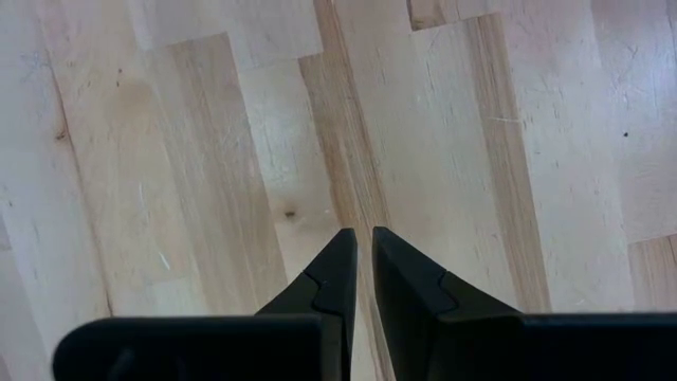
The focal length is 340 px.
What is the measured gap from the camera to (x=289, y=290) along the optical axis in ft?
0.22

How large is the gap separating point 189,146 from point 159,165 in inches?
0.72

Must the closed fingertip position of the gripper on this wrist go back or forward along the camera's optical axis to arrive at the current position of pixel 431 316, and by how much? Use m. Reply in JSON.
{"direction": "back", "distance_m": 0.051}

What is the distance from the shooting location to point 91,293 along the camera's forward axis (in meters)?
0.18

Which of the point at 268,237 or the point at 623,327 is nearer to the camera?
the point at 623,327

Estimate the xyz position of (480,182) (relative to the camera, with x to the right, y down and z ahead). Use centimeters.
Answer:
(7.2, -0.4, 17.3)

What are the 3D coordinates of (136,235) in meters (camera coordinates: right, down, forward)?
(-0.102, 0.023, 0.175)

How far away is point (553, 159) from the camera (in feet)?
0.56

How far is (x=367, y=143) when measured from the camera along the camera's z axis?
0.561ft

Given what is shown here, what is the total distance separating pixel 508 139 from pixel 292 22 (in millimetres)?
120

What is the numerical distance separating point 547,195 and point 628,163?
44mm

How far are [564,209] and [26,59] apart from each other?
277 millimetres

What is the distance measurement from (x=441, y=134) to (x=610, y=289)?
12.1 cm

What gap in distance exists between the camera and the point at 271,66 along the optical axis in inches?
6.60

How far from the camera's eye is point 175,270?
17.6cm

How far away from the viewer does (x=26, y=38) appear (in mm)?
166

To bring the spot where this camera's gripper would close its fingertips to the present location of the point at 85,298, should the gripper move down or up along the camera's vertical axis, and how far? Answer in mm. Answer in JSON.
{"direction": "down", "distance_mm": 38}

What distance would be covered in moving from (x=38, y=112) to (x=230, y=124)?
95mm

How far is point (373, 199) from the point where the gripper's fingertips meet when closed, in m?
0.07

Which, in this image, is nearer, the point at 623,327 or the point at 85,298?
the point at 623,327

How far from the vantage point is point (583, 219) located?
0.574ft

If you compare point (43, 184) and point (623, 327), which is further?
point (43, 184)

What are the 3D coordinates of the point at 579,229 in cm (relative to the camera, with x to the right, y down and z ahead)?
(12.5, 2.0, 17.5)

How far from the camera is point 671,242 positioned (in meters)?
0.18

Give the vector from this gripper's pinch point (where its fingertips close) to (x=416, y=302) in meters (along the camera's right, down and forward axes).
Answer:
(0.005, 0.003, -0.043)
